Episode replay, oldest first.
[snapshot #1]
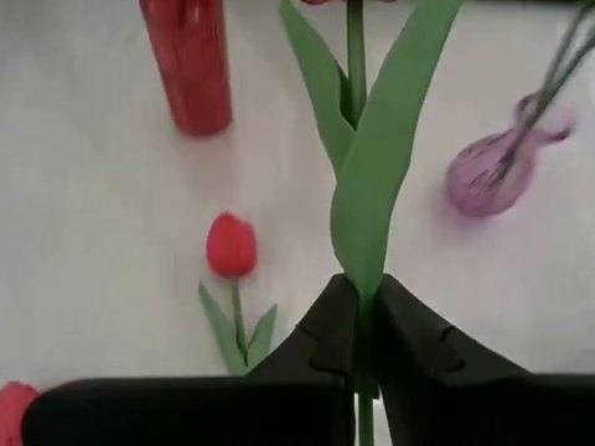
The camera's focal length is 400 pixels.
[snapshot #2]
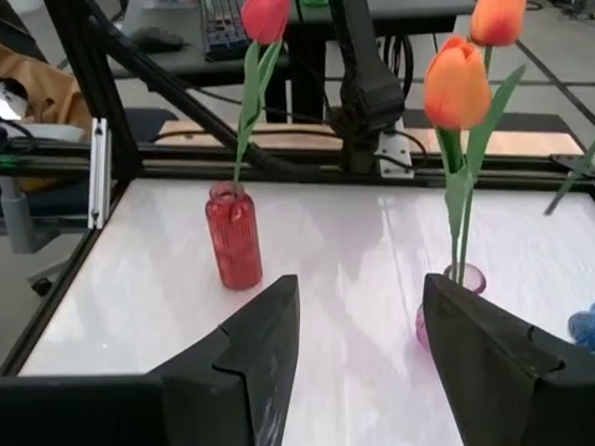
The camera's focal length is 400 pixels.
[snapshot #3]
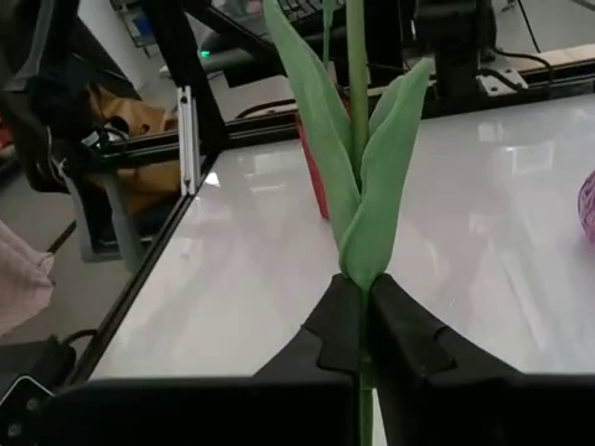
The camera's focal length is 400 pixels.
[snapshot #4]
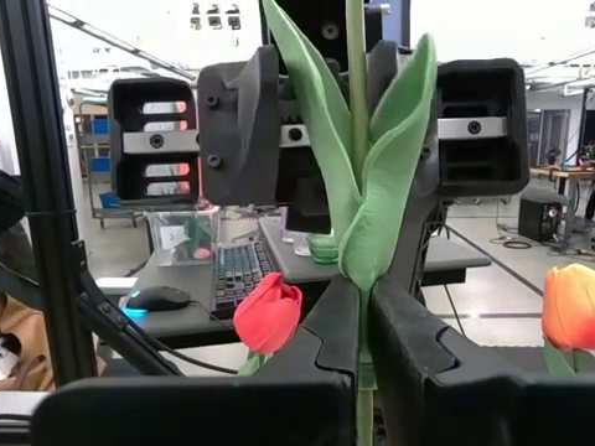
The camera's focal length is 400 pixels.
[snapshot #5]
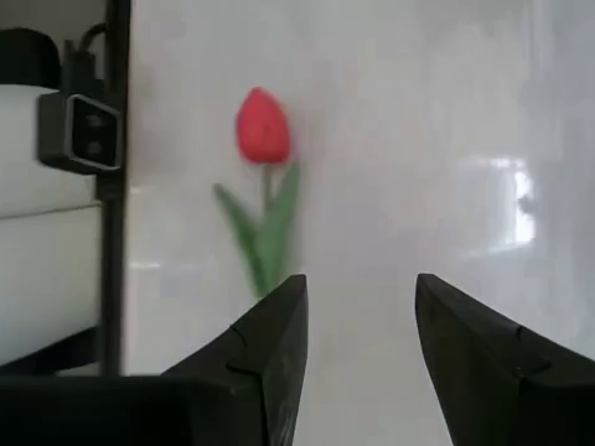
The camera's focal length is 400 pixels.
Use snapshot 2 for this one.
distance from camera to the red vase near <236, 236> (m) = 0.43
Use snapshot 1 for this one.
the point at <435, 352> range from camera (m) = 0.06
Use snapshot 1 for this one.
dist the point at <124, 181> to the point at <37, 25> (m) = 0.19
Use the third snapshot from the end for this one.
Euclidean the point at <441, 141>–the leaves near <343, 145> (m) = 0.43
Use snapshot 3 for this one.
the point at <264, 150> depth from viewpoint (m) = 0.60
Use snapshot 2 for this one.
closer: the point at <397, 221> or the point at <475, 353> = point at <475, 353>
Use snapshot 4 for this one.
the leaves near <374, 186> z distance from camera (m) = 0.11
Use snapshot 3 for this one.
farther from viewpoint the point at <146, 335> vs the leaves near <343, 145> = point at <146, 335>
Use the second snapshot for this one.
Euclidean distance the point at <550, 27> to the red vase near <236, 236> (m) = 4.42
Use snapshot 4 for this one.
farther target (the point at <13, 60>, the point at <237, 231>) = point at <237, 231>
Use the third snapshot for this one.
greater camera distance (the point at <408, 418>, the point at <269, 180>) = point at <269, 180>
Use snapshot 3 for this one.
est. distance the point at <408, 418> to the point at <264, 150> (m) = 0.56
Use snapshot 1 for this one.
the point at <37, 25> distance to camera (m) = 0.39
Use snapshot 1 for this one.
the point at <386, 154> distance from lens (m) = 0.10
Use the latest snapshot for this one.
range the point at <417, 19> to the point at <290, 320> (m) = 0.25
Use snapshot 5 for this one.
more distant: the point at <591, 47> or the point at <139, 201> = point at <139, 201>
